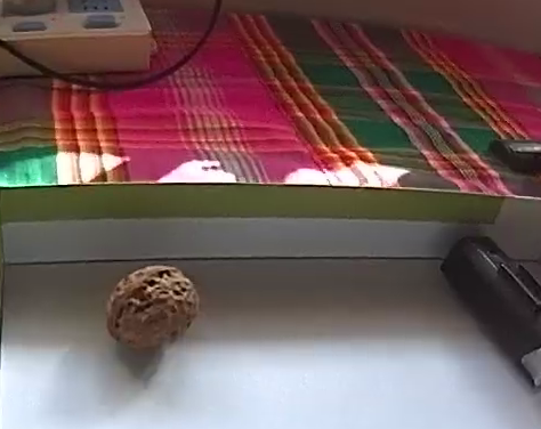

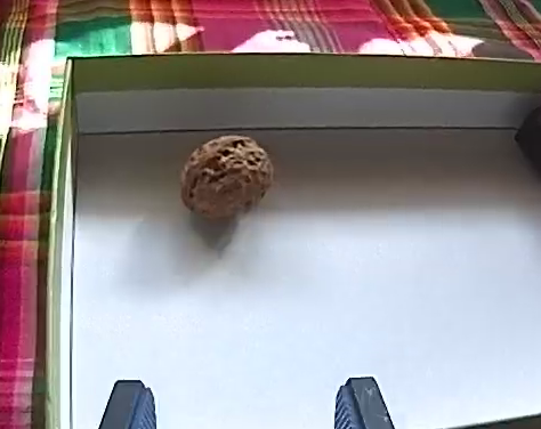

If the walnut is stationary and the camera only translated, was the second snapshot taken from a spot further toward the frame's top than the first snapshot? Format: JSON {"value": "no"}
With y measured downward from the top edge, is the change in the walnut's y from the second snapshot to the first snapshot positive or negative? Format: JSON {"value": "positive"}
